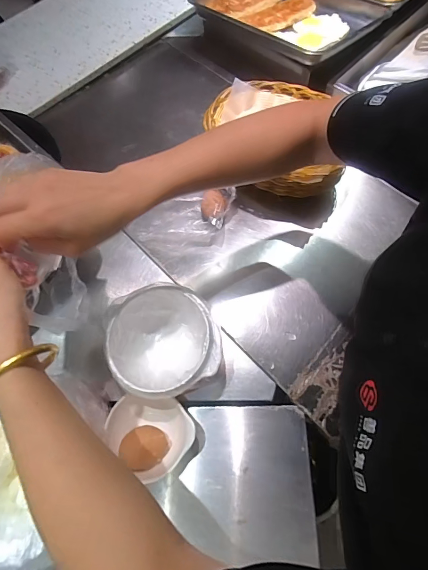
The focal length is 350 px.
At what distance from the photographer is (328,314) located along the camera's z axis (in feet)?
1.768

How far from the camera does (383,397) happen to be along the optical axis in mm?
257

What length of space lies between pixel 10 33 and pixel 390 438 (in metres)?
1.035

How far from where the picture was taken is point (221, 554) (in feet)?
1.467

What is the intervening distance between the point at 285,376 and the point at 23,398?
13.22 inches

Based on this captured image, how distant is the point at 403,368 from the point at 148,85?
73.6cm

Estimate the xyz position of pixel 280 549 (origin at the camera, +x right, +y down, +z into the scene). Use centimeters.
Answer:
(7.7, 29.5, 45.0)

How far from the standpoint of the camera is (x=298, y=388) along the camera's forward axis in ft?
1.657

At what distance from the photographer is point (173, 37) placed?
749 mm

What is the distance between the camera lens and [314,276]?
0.561 m

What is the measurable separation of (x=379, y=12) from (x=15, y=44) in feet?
2.561

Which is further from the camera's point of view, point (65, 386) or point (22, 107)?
point (22, 107)

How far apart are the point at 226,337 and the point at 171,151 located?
286mm

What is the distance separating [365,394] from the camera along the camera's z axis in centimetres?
26.8

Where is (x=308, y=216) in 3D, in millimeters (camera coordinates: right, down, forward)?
(162, -122, 594)

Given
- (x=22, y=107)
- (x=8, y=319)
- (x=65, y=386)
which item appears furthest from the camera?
(x=22, y=107)

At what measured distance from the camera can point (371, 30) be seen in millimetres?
600

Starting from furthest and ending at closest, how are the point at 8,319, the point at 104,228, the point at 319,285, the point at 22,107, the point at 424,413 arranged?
the point at 22,107, the point at 319,285, the point at 104,228, the point at 8,319, the point at 424,413

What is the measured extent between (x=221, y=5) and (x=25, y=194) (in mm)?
652

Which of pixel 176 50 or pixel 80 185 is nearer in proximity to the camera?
pixel 80 185

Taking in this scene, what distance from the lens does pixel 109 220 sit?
0.319 m

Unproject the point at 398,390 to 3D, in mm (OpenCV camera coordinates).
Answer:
(123, 68, 247)

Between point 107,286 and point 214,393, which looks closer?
point 214,393
